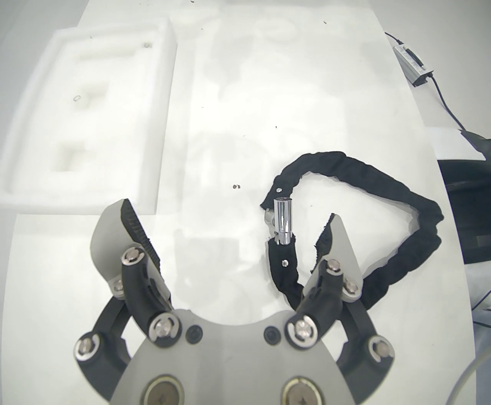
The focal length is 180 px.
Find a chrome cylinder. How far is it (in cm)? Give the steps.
Pixel: (282, 203)
Edges: (282, 197), (282, 244)
Apparent size = 244 − 197 = 47 px
True size ≈ 5.0 cm
Depth = focal length × true size / apparent size = 180 × 5.0 / 47 = 19.1 cm
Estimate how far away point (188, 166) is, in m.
0.244
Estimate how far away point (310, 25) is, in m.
0.310
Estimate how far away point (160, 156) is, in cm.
24.4
